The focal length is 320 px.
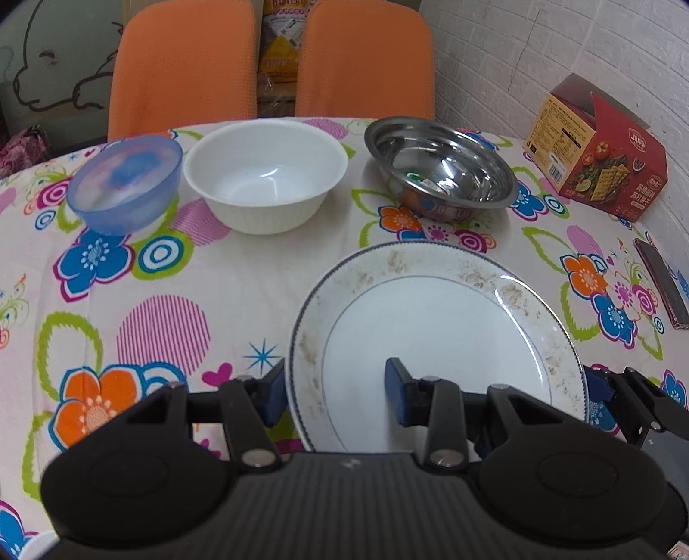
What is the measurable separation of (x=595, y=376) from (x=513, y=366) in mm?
56

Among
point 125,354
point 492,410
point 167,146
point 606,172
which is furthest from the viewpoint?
point 606,172

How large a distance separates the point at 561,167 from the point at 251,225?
1.296 feet

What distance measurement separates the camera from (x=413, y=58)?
67.2cm

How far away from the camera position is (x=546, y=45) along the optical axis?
47.9 cm

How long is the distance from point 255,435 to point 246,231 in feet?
0.530

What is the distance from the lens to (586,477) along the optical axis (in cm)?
4.4

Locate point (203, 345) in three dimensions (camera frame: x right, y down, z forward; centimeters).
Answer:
(-8.7, 3.3, 16.5)

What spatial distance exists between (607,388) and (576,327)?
98 millimetres

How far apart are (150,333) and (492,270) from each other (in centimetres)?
21.4

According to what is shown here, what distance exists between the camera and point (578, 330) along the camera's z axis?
8.87 inches

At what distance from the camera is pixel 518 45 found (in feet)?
1.820

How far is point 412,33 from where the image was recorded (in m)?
0.632

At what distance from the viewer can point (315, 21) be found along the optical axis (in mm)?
552

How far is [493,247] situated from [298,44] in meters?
0.986

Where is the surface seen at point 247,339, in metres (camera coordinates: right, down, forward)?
(-0.061, 0.030, 0.174)

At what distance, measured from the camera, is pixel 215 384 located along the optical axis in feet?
0.507

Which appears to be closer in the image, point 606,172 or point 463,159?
point 463,159

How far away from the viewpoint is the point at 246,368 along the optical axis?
0.537ft

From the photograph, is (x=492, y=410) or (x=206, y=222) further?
(x=206, y=222)

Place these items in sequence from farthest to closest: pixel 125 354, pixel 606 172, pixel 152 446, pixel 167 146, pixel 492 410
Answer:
pixel 606 172 > pixel 167 146 > pixel 125 354 > pixel 492 410 > pixel 152 446

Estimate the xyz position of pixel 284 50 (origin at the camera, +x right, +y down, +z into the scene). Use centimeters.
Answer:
(-23.0, -76.4, 81.3)
